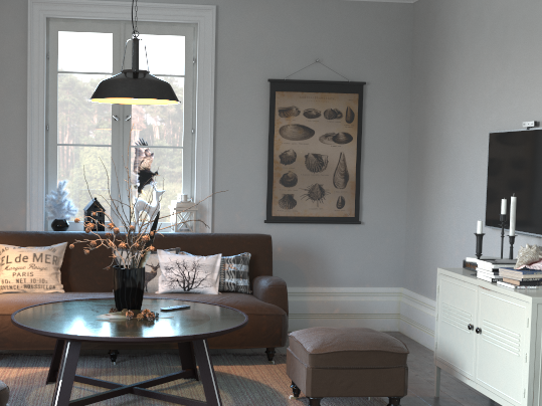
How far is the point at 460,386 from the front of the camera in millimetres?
5542

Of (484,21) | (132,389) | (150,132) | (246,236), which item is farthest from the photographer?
(150,132)

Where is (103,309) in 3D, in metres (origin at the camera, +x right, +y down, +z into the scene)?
(-0.97, 0.61, 5.06)

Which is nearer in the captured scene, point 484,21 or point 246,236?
point 484,21

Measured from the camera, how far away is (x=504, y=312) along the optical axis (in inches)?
173

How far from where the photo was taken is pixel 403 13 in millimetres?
7269

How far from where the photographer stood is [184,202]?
6.83 m

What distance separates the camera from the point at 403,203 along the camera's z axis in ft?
24.1

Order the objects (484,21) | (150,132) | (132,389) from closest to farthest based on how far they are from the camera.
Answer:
(132,389) < (484,21) < (150,132)

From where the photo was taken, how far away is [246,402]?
493cm

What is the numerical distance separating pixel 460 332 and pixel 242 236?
2.07m

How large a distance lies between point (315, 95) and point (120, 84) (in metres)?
2.75

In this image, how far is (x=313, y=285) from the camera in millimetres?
7234

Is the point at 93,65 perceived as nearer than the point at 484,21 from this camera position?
No

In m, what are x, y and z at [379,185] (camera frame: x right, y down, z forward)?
(0.87, -0.14, 7.30)

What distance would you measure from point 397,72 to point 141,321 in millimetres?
3507

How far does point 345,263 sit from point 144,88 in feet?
10.3

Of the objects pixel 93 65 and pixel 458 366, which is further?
pixel 93 65

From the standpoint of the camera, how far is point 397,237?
7349 mm

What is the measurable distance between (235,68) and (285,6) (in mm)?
628

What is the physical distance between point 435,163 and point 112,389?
3077mm

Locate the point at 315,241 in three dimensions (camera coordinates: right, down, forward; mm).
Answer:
(353, 313, 7219)

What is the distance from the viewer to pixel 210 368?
15.1ft
